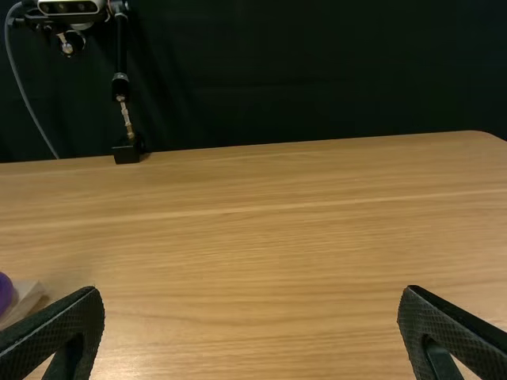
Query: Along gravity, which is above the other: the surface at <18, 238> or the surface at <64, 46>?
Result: surface at <64, 46>
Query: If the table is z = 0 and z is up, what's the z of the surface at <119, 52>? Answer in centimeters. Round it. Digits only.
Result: 18
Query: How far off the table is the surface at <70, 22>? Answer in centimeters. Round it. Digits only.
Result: 24
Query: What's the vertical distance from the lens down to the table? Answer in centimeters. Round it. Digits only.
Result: 23
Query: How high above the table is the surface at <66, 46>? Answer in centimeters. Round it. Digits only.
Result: 21
